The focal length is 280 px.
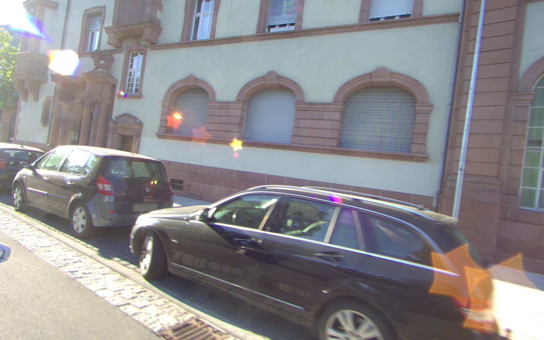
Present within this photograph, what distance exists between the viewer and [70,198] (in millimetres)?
5132

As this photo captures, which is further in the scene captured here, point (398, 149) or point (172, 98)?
point (172, 98)

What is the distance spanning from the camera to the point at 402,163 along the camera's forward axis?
869 cm

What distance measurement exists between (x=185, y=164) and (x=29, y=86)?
13196 millimetres

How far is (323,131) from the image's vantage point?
32.0 ft

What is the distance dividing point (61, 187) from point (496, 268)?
9.56 m

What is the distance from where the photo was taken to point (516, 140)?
707cm

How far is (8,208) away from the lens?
6.47m

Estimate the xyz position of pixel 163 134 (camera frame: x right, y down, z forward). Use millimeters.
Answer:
(-5044, -1927, 12864)

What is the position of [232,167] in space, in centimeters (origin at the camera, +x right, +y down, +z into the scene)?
(-166, -39, 1133)

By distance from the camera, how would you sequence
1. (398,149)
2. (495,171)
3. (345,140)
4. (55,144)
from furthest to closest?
(55,144) > (345,140) > (398,149) > (495,171)

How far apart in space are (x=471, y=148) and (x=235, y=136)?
783cm

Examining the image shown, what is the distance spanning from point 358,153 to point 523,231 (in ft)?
14.9

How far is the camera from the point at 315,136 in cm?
988

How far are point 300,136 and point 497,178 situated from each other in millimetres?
5804

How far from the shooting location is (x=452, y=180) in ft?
24.9

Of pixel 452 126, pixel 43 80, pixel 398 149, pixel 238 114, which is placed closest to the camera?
pixel 452 126

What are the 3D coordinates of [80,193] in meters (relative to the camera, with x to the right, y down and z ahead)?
(-3.47, 0.28, 5.04)

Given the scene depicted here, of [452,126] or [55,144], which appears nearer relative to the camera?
[452,126]

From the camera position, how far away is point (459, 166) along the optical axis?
25.0 feet

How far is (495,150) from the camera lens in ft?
23.6

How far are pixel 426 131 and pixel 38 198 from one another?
9979mm

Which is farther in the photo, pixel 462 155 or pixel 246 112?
pixel 246 112
